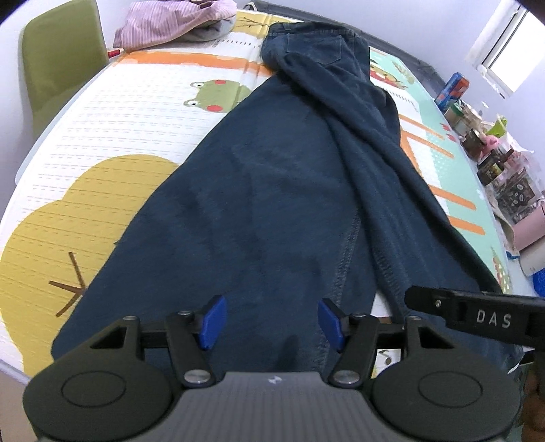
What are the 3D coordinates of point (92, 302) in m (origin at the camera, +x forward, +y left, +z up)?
(0.159, 0.148, -0.058)

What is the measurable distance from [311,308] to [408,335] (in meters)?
0.15

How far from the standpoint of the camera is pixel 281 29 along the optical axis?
500 millimetres

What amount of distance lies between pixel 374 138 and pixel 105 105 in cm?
41.0

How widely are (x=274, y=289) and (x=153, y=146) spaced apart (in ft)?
0.71

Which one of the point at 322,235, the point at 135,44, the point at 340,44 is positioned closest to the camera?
the point at 322,235

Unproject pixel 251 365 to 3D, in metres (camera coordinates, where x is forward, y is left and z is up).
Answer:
(0.180, 0.020, -0.107)

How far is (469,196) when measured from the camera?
1.435 feet

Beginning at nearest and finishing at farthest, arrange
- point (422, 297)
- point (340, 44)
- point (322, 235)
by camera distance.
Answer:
point (422, 297) < point (322, 235) < point (340, 44)

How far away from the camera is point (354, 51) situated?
0.48m

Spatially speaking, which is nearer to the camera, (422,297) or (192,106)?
(422,297)

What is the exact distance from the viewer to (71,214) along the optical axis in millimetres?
203

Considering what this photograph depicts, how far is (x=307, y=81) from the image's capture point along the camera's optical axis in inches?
14.14

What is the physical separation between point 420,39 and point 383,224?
6.805 feet

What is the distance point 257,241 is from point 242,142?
0.13m

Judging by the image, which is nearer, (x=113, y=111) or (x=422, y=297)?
(x=422, y=297)

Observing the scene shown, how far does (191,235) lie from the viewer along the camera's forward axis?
21.6cm

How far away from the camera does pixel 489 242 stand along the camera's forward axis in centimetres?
38.7

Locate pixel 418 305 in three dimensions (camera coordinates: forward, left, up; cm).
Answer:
(17.8, -11.7, -6.1)

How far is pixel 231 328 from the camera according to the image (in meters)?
0.19

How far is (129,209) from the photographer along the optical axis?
223mm

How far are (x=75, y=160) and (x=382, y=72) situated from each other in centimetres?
82.9

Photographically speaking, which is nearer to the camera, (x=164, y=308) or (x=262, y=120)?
(x=164, y=308)
